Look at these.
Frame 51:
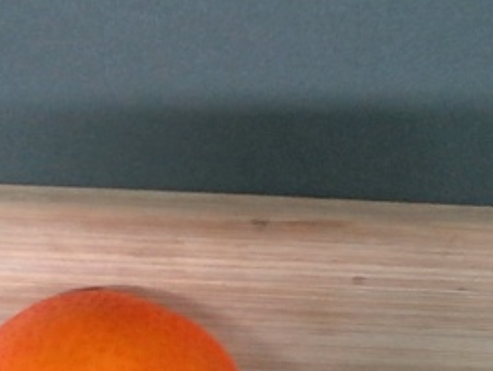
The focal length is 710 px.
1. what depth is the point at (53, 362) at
13.0 cm
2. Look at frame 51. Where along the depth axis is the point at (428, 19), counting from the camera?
16.5 cm
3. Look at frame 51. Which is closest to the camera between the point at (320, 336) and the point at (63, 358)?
the point at (63, 358)
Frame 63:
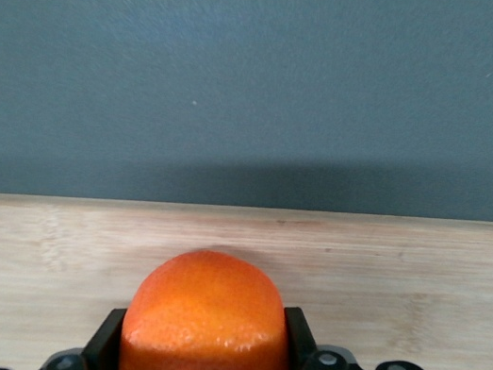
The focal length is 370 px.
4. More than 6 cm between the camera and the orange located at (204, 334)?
yes
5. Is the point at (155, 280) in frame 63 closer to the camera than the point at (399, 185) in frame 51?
yes
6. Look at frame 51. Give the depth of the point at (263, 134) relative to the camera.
16.9 cm
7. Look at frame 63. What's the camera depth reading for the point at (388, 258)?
17.9 cm
